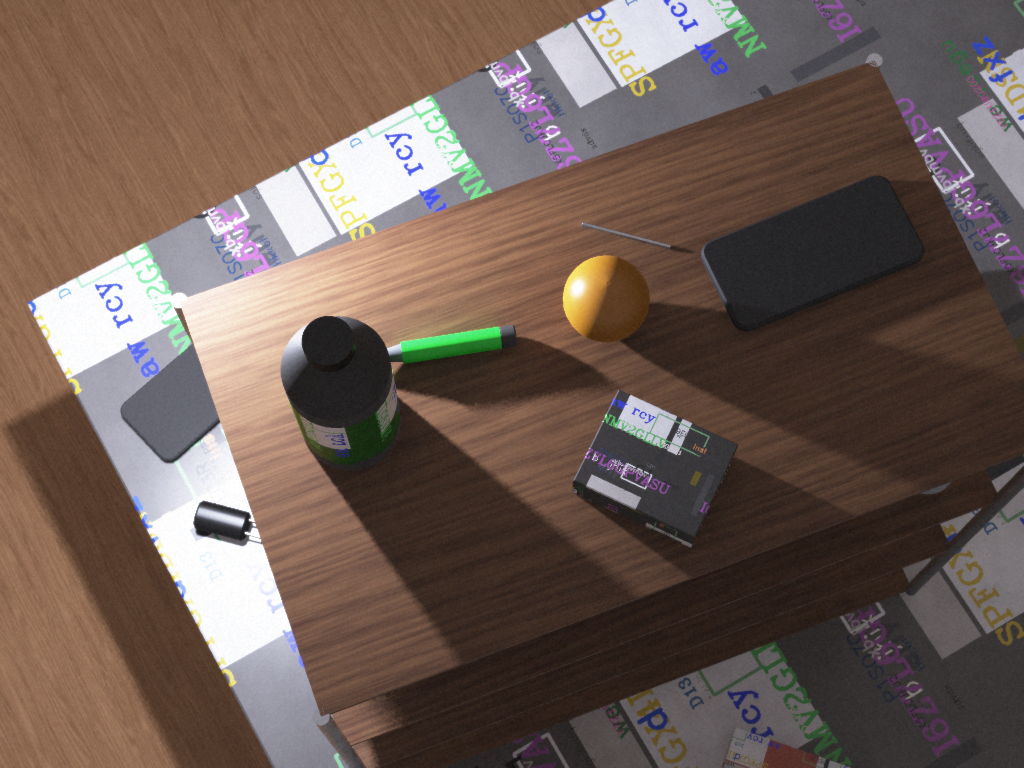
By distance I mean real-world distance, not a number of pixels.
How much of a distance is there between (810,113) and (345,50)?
1405 millimetres

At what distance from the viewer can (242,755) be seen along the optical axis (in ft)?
7.365

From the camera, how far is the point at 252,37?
256.3 cm

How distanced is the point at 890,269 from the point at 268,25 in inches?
60.99

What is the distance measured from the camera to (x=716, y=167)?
4.071 feet

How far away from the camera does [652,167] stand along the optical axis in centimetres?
124.1

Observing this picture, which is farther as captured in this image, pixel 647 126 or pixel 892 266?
pixel 647 126

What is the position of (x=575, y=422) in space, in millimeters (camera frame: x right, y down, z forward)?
(42, 25, 1183)

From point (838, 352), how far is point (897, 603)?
0.498 metres

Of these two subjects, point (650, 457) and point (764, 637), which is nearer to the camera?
point (650, 457)

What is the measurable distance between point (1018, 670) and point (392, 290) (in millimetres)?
734

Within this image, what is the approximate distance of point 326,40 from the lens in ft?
8.402

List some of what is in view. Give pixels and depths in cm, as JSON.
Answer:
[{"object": "phone", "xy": [812, 253], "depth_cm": 121.2}, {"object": "marker", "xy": [454, 344], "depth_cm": 118.5}]

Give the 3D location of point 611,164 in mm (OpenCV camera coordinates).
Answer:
(69, -151, 1242)

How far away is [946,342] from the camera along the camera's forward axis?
120.0 centimetres

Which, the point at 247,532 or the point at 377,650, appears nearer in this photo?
the point at 377,650

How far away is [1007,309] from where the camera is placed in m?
1.715

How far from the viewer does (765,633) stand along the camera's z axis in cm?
161.2
